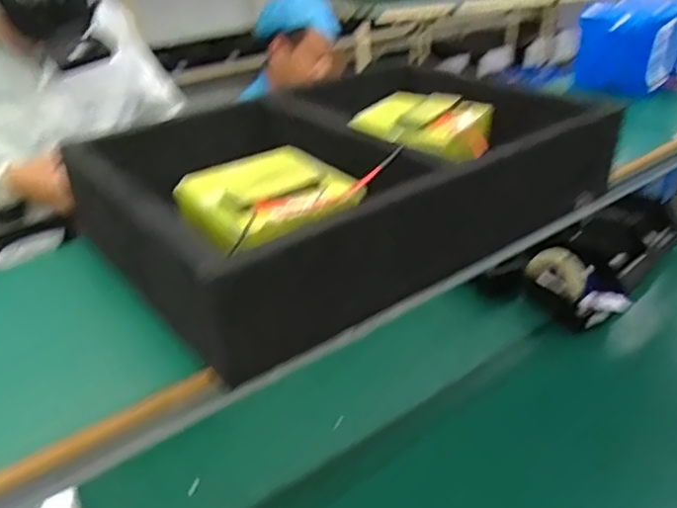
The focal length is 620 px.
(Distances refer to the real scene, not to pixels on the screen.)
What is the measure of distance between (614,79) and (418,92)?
59.3 cm

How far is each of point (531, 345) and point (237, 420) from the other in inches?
26.07

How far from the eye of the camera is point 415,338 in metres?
1.212

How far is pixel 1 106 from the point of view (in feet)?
3.625

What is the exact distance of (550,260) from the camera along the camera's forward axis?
1357mm

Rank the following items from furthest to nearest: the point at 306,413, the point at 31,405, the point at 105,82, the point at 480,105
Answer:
the point at 105,82
the point at 306,413
the point at 480,105
the point at 31,405

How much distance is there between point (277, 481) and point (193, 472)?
147 millimetres

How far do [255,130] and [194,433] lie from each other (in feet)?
1.761

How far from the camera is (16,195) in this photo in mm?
1084

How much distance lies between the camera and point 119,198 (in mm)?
565

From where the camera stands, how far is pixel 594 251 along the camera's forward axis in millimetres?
1526

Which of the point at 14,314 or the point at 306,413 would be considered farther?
the point at 306,413

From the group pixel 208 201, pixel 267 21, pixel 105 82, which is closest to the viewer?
pixel 208 201

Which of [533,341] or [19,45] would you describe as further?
[533,341]

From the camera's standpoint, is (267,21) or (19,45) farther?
(267,21)

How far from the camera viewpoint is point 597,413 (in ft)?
4.331

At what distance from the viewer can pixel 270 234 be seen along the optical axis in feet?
1.877

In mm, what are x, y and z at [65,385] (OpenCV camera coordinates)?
(-361, 174, 802)

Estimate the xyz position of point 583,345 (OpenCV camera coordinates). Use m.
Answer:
(0.526, 0.197, 1.352)

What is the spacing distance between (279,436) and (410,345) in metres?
0.309

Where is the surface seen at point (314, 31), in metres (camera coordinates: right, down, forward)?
(-0.069, -0.644, 1.784)

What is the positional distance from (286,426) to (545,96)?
67.0 centimetres

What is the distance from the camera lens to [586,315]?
132.9cm
